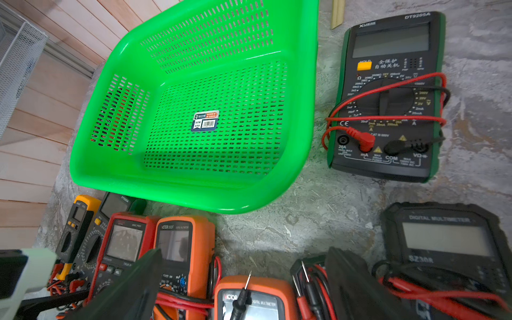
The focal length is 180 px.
Need the vertical delta between the gripper's pointing axis and the green basket located at (x=223, y=56) in gripper coordinates. Report lengths in m. Reply in plain English.
=> In the gripper frame, the green basket located at (x=223, y=56)'s up/down displacement from the approach line is 0.096 m up.
Determine the axial distance between the fingertips and the green basket located at (x=223, y=56). Report lengths in m. Reply in plain English.
=> Along where the gripper points, the separation between its tips and the green basket located at (x=223, y=56) is 0.292 m.
In this picture, the black multimeter located at (x=448, y=239) is left of the gripper or right? Reply in plain English.
=> The lateral correction needed for the black multimeter located at (x=448, y=239) is to the right.
how far is the black multimeter located at (x=448, y=239) in front of gripper along the direction its pointing
Report lengths in m. Reply in plain English.
=> The forward distance from the fingertips along the approach axis to the black multimeter located at (x=448, y=239) is 0.032 m.
In the approach direction, what's the distance between the fingertips and the red multimeter located at (x=128, y=239) (m)? Reply in plain English.
=> In the pointing direction, the distance still to close between the jaws and the red multimeter located at (x=128, y=239) is 0.108 m.
